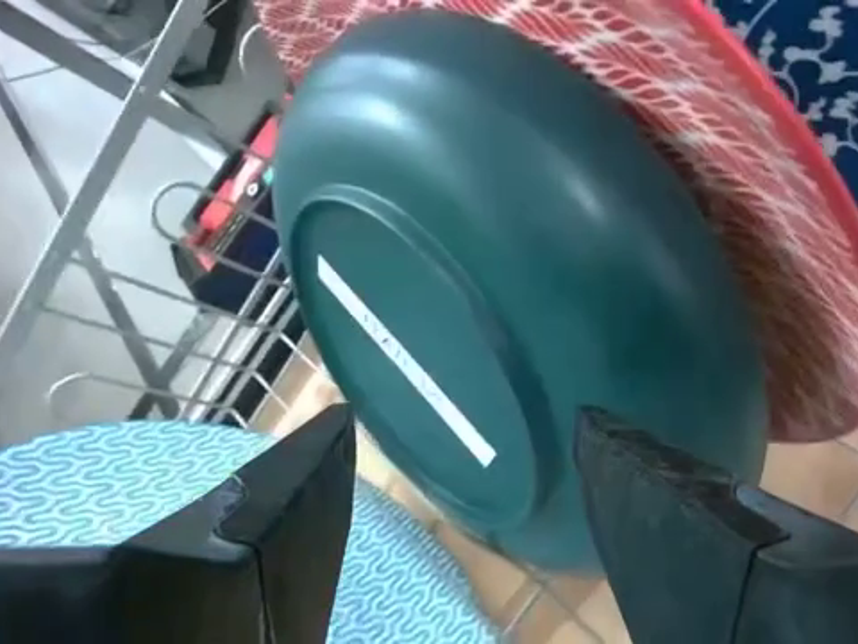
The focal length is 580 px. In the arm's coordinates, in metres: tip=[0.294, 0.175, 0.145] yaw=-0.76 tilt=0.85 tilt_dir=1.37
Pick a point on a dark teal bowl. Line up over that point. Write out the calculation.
Dark teal bowl: at (515, 288)
Where the gripper would land: (542, 452)
Gap right in the image ≈ 0.006 m (measured parallel to the ground, though from here the point appears left of the landing spot)
Gap up in the image ≈ 0.033 m
Image right, in the arm's axes = (cos(yaw), sin(yaw)) = (cos(-0.76), sin(-0.76)) = (0.725, -0.689)
Image up, in the arm's axes = (-sin(yaw), cos(yaw)) = (0.689, 0.725)
Move = gap right × image right + gap up × image up = 0.006 × (0.725, -0.689) + 0.033 × (0.689, 0.725) = (0.027, 0.020) m
Goal = tip + move = (0.294, 0.175) + (0.027, 0.020) = (0.321, 0.195) m
Length of the move = √(0.027² + 0.020²) = 0.034 m
Lined up to begin with (within 0.02 m)? 0.034 ≥ 0.02, so no
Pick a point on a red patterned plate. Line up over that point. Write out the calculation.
Red patterned plate: at (765, 215)
Where the gripper would land: (542, 452)
Gap right in the image ≈ 0.055 m
Gap up in the image ≈ 0.036 m
Image right, in the arm's axes = (cos(yaw), sin(yaw)) = (cos(-0.76), sin(-0.76)) = (0.725, -0.689)
Image up, in the arm's axes = (-sin(yaw), cos(yaw)) = (0.689, 0.725)
Move = gap right × image right + gap up × image up = 0.055 × (0.725, -0.689) + 0.036 × (0.689, 0.725) = (0.065, -0.012) m
Goal = tip + move = (0.294, 0.175) + (0.065, -0.012) = (0.359, 0.163) m
Length of the move = √(0.065² + (-0.012)²) = 0.066 m
Lined up to begin with (within 0.02 m)? 0.066 ≥ 0.02, so no
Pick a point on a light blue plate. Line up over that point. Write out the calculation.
Light blue plate: at (70, 492)
Where the gripper would land: (542, 452)
Gap right in the image ≈ -0.175 m
Gap up in the image ≈ -0.005 m
Image right, in the arm's axes = (cos(yaw), sin(yaw)) = (cos(-0.76), sin(-0.76)) = (0.725, -0.689)
Image up, in the arm's axes = (-sin(yaw), cos(yaw)) = (0.689, 0.725)
Move = gap right × image right + gap up × image up = -0.175 × (0.725, -0.689) + (-0.005) × (0.689, 0.725) = (-0.130, 0.117) m
Goal = tip + move = (0.294, 0.175) + (-0.130, 0.117) = (0.164, 0.292) m
Length of the move = √((-0.130)² + 0.117²) = 0.175 m
Lined up to begin with (within 0.02 m)? 0.175 ≥ 0.02, so no
